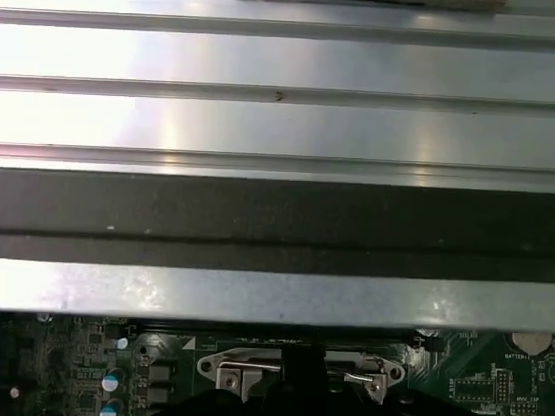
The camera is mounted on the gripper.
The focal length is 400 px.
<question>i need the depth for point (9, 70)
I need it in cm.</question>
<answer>22.8 centimeters</answer>
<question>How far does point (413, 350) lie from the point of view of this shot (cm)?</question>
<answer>19.8 centimeters</answer>
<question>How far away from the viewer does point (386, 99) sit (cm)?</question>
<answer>23.7 centimeters</answer>
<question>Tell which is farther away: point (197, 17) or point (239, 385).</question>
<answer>Point (197, 17)</answer>
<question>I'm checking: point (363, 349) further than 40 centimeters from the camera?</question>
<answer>No</answer>
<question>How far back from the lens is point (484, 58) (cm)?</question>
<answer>23.8 centimeters</answer>
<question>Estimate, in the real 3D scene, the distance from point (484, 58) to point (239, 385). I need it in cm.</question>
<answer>23.2 centimeters</answer>
